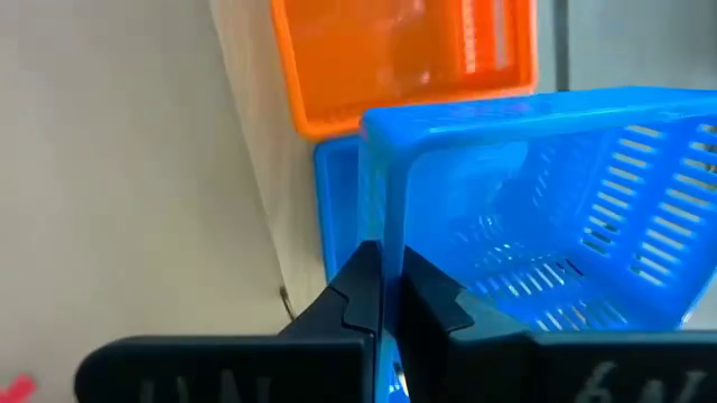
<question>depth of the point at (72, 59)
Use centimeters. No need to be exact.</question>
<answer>21cm.</answer>
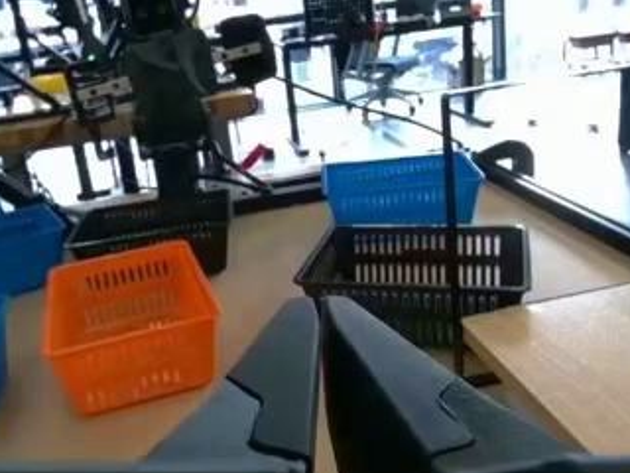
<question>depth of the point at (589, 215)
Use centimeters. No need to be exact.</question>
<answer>60cm.</answer>
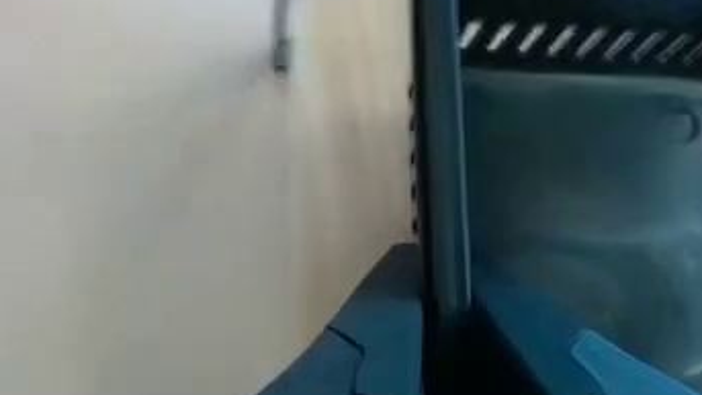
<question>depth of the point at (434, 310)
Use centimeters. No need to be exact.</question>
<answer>9cm.</answer>
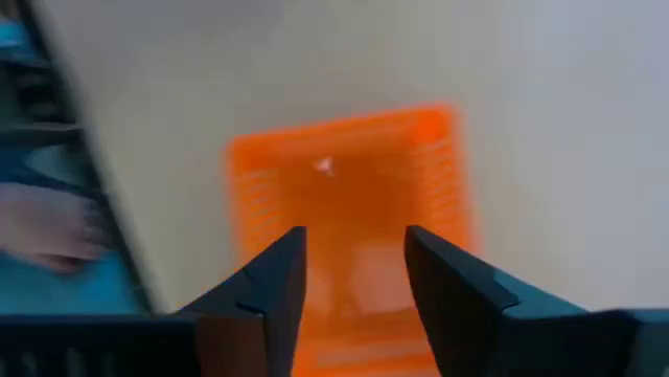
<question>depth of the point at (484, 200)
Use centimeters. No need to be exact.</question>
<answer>22cm.</answer>
